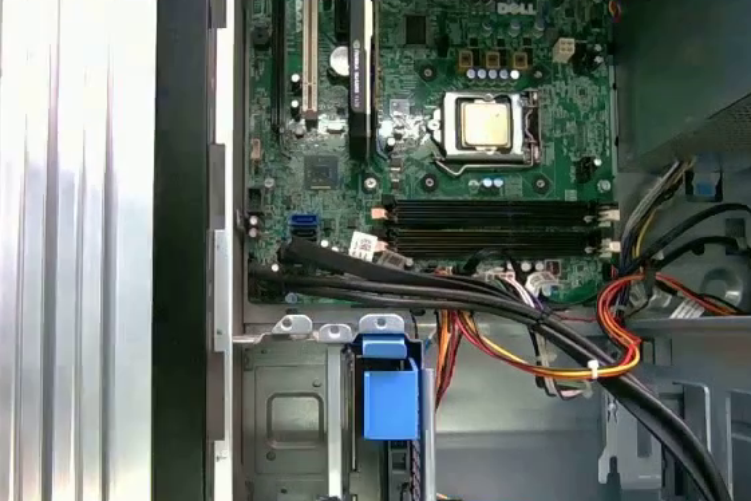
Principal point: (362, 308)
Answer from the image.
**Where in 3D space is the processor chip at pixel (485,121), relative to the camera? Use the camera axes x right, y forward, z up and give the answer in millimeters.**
[81, 348, 123]

